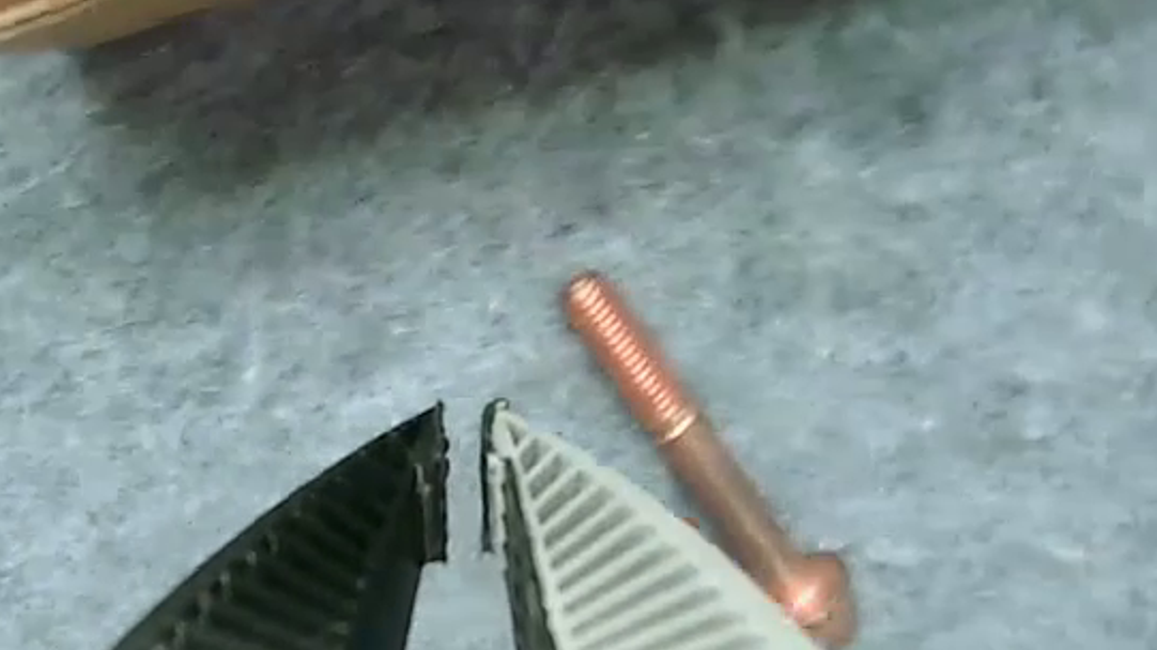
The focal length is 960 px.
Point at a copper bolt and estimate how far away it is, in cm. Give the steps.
Location: (809, 582)
Edges: (565, 291), (853, 639)
Span in the image = √((853 - 565)² + (639 - 291)²) = 452 px
Real span ≈ 7.9 cm
Distance = focal length · real span / span in the image = 960 · 7.9 / 452 = 16.8 cm
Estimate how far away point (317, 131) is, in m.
0.159
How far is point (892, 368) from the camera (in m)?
0.163
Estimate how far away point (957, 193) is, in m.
0.155
